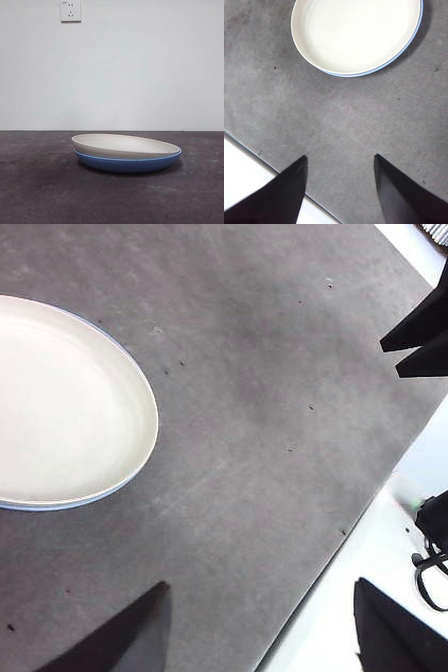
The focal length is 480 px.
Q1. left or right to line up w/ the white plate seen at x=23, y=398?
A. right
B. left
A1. B.

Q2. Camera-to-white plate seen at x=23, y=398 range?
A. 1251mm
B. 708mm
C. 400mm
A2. C.

